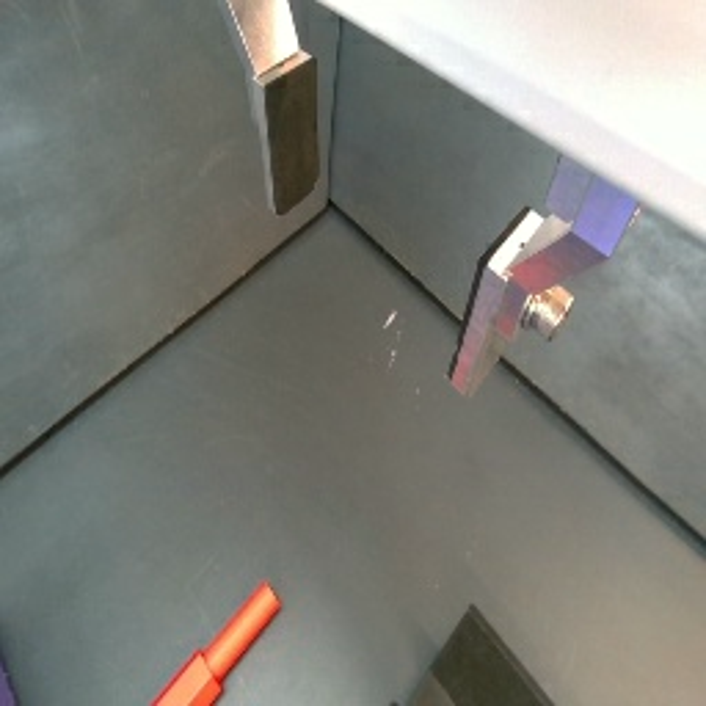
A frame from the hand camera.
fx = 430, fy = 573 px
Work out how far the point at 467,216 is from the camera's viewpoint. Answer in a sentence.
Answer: Seen from the camera, the point at 467,216 lies at a depth of 36.7 cm.
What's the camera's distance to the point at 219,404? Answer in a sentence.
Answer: The camera sees the point at 219,404 at a depth of 33.6 cm.
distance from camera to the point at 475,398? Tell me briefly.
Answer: The depth of the point at 475,398 is 33.9 cm.
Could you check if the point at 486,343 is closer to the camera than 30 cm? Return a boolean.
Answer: true
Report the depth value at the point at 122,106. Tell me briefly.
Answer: The point at 122,106 sits 32.9 cm from the camera.
